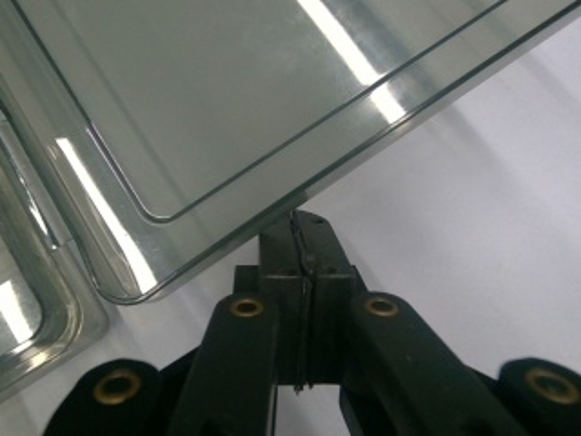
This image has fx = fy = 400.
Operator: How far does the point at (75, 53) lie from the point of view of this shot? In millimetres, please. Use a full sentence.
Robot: The point at (75, 53) appears at a camera distance of 119 millimeters.
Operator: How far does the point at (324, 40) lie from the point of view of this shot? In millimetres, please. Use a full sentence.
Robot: The point at (324, 40) appears at a camera distance of 125 millimeters.
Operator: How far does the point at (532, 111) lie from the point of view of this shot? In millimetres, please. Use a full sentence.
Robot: The point at (532, 111) appears at a camera distance of 139 millimeters.
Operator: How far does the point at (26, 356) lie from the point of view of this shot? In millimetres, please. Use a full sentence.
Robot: The point at (26, 356) appears at a camera distance of 96 millimeters.
